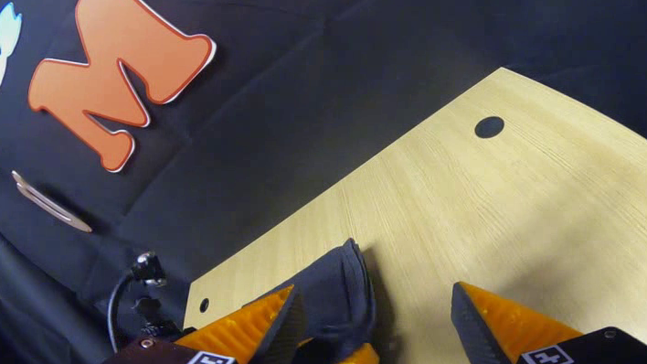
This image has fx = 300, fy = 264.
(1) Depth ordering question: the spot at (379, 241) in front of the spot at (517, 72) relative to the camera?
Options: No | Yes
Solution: Yes
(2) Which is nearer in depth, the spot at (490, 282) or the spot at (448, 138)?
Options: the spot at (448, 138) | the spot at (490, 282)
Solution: the spot at (490, 282)
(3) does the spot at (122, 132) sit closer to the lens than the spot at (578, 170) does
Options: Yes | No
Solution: No
